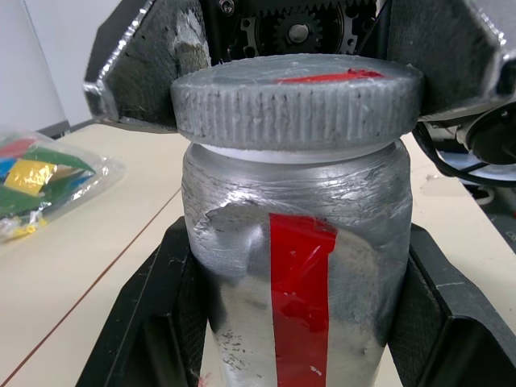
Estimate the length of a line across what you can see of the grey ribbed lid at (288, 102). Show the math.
True size ≈ 4.4 cm
Edges: (174, 106), (421, 98)
Size in the image = √((421 - 174)² + (106 - 98)²) = 247 px
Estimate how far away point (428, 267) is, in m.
0.064
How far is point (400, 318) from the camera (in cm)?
7.1
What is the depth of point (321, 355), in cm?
6.9
